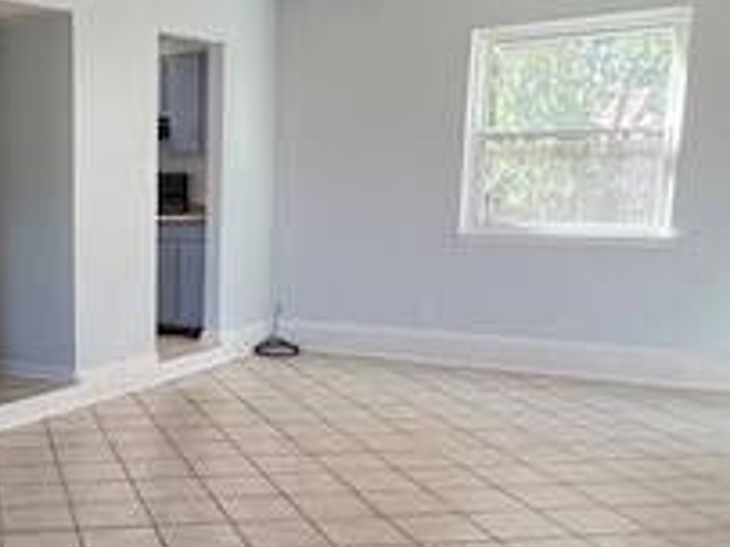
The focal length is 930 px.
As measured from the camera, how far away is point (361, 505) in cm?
366

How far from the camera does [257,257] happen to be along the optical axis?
6618mm

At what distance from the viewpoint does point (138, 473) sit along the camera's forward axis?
385cm

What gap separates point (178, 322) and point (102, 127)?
2.02 meters

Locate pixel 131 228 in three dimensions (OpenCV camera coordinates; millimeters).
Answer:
(-1386, -265, 5262)

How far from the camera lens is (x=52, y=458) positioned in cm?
396

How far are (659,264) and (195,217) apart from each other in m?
2.87

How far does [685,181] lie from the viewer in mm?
5756

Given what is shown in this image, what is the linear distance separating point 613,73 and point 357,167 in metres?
1.59

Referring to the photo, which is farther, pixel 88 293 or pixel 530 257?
pixel 530 257

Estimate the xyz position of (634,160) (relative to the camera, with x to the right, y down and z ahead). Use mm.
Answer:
(1422, -627, 5904)

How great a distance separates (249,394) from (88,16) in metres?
2.31

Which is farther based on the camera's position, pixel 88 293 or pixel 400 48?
pixel 400 48

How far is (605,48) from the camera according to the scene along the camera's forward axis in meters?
5.93

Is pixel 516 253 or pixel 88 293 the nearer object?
pixel 88 293

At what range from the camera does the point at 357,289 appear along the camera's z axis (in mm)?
6563

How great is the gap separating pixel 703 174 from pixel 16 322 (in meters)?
3.90

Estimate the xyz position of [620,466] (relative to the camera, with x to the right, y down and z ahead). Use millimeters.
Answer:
(1029, 847, 4391)

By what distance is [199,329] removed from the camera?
21.4 ft

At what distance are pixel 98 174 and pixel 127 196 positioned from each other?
27cm

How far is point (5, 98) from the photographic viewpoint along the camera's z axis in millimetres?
4980
